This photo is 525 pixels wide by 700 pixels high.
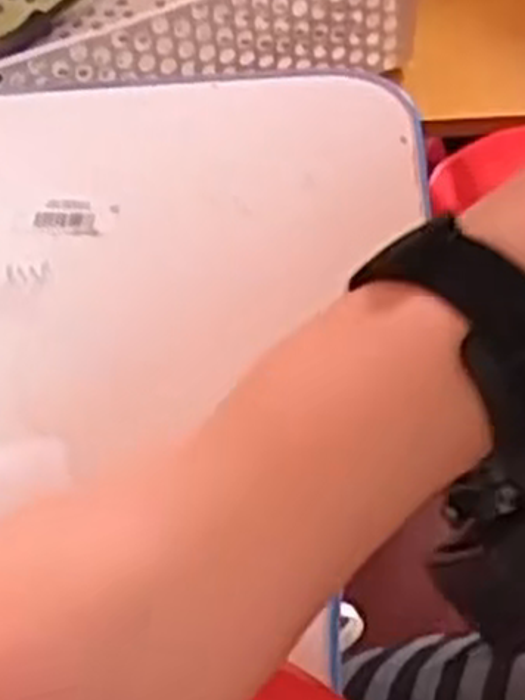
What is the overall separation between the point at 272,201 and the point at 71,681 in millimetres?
263

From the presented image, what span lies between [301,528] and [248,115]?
10.89 inches

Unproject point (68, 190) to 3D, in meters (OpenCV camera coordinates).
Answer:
(-0.079, -0.065, 0.476)

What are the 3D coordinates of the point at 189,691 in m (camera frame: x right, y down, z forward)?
(-0.015, 0.072, 0.253)

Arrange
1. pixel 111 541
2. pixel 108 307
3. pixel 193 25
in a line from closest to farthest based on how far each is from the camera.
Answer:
pixel 111 541 < pixel 108 307 < pixel 193 25

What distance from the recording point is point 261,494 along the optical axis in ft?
0.84

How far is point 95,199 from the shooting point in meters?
0.47

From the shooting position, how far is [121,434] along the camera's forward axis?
0.40m

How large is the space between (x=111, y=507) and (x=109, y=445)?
142 millimetres

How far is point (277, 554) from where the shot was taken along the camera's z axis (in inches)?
10.18

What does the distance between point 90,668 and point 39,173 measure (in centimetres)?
27.9

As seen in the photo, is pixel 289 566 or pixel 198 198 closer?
pixel 289 566

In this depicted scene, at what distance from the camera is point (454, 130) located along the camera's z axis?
69.9 cm

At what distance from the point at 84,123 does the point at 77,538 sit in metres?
0.29

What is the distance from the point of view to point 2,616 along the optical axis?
244 millimetres

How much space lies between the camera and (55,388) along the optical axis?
1.354 feet

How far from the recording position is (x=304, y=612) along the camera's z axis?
0.26m

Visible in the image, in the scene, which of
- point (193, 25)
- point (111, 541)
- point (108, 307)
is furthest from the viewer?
point (193, 25)

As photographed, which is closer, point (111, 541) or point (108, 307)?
point (111, 541)

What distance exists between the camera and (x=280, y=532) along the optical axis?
258 millimetres

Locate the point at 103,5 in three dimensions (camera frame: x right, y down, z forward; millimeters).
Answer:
(-109, -237, 795)

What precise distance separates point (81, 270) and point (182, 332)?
0.174 feet

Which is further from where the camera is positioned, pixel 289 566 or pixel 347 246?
pixel 347 246
